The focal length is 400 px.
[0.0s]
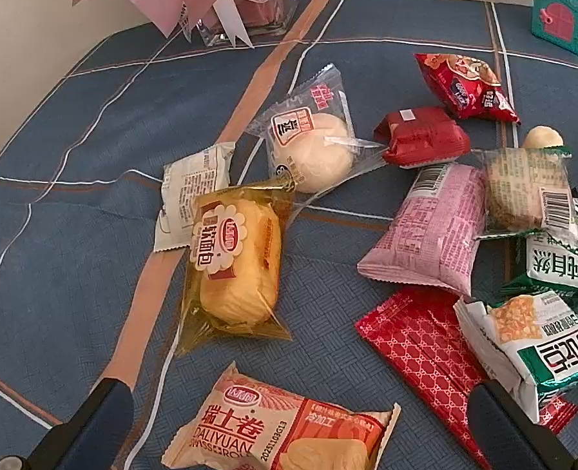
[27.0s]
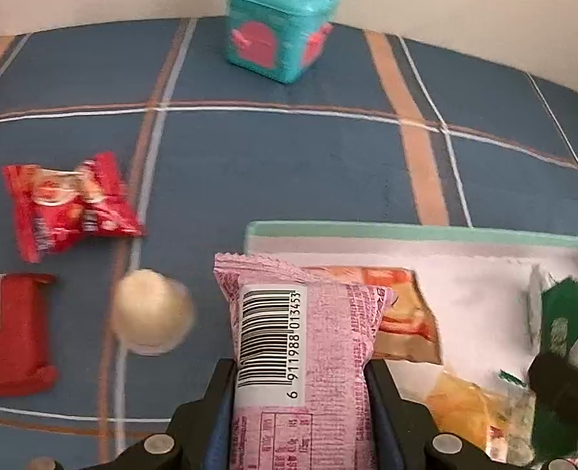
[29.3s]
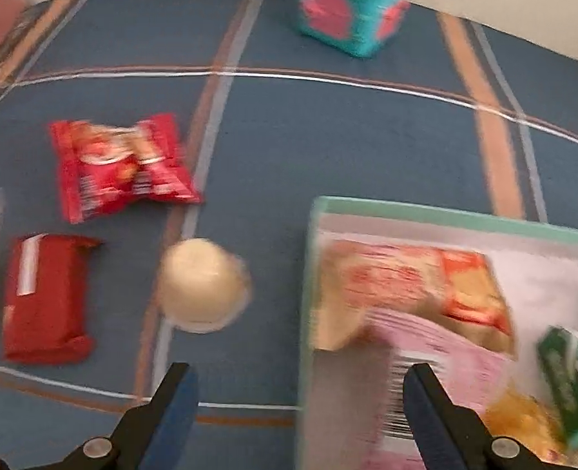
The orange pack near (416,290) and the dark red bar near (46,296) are 17.7 centimetres apart.
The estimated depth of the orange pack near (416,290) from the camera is 16.5 centimetres.
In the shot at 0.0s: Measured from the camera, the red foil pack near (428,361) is 18.1 centimetres away.
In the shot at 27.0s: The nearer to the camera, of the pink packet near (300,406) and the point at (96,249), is the pink packet near (300,406).
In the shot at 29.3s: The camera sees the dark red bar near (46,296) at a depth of 16.9 centimetres.
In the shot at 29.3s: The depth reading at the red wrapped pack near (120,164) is 19.1 centimetres.
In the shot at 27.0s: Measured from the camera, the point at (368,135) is 30.4 centimetres away.
